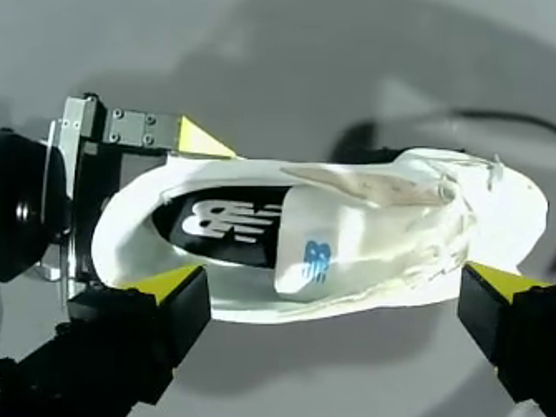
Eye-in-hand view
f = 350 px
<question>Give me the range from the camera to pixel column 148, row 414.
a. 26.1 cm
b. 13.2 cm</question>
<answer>a</answer>
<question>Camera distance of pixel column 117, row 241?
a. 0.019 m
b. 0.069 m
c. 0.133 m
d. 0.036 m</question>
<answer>c</answer>
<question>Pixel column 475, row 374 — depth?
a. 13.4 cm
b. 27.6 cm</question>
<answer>b</answer>
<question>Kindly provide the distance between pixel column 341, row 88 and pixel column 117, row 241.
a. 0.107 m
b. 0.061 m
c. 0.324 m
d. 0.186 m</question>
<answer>d</answer>
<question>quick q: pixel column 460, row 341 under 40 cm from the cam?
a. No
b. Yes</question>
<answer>b</answer>
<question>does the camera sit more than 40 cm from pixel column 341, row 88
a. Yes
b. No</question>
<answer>b</answer>
